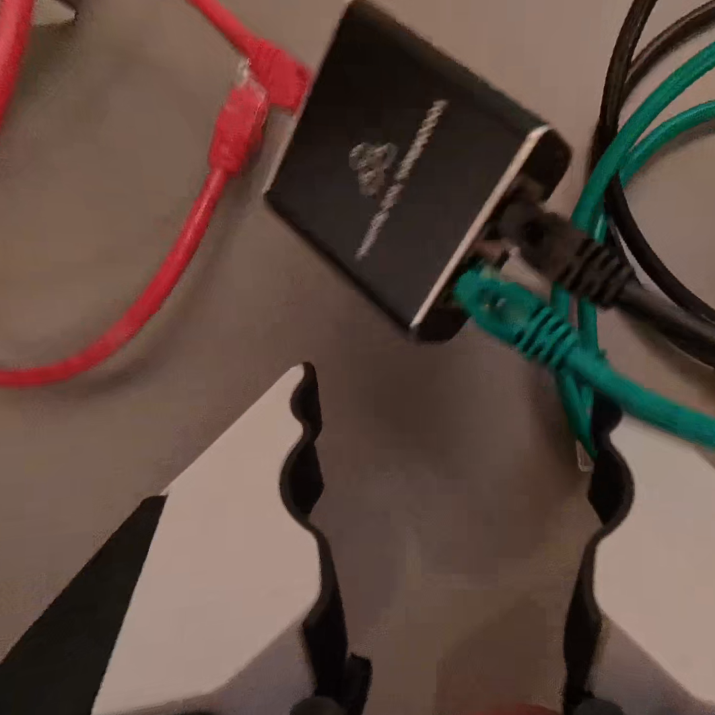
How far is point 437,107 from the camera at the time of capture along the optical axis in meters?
0.12

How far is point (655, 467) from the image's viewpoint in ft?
0.28

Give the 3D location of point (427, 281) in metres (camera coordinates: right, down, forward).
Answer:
(0.016, -0.015, 0.116)

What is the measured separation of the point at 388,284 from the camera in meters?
0.12

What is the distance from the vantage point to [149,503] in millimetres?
94

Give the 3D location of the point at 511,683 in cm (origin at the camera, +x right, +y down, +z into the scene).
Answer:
(5.3, 11.3, 16.9)

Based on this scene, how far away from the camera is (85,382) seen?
0.22 m

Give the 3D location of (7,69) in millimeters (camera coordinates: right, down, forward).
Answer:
(-77, -64, 151)

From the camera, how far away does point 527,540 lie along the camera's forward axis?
17.5 centimetres

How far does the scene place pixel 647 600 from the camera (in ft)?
0.21

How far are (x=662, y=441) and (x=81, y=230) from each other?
211mm

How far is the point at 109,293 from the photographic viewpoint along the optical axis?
0.22m

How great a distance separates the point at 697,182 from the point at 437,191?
4.78 inches

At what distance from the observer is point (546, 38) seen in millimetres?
197

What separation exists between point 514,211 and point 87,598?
9.7cm
